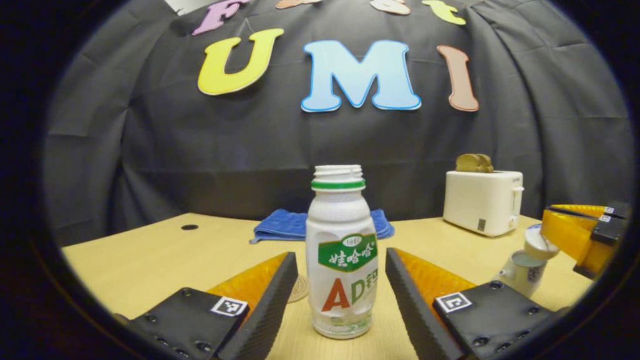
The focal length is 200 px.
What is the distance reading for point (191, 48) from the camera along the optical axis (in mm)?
549

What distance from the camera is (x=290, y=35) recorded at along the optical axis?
552mm

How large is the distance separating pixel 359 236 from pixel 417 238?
0.39 metres

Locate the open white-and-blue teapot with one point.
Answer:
(521, 272)

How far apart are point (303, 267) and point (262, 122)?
47.7cm

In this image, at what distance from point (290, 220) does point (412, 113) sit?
0.53 meters

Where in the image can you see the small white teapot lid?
(539,244)

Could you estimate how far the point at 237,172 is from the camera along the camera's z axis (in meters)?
0.60

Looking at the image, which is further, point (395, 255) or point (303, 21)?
point (303, 21)

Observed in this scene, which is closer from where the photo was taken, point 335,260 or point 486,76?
point 335,260

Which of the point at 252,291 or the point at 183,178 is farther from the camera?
the point at 183,178

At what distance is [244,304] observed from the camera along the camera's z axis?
7.5 centimetres

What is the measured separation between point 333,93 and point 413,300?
61.0 cm

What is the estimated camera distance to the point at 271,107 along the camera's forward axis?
57.6cm

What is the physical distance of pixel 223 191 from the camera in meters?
0.63

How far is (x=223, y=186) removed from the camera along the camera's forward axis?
621mm

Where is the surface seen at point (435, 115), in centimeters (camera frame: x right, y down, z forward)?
(37.6, -23.8, 54.3)

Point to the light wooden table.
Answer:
(141, 251)

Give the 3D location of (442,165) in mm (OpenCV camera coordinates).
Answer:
(397, -48, 559)

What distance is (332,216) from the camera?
136 millimetres
